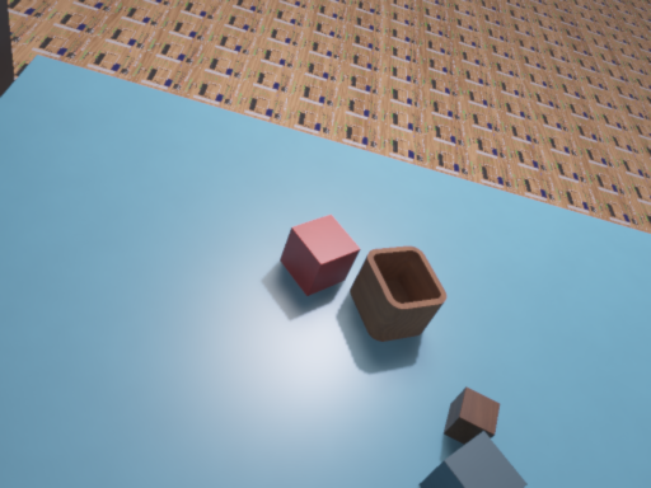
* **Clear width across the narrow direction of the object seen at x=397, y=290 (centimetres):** 5.6
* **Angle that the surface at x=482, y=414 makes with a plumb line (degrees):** 90
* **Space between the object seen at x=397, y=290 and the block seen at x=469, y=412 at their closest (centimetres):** 7.9
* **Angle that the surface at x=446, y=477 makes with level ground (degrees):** 89
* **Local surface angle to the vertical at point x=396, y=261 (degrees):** 0
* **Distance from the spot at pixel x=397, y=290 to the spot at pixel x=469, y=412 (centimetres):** 16.2
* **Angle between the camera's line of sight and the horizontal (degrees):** 44
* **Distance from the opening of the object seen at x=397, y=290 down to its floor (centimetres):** 5.1
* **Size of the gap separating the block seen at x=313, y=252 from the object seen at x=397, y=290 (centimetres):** 0.9
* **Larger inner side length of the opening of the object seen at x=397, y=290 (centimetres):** 6.3
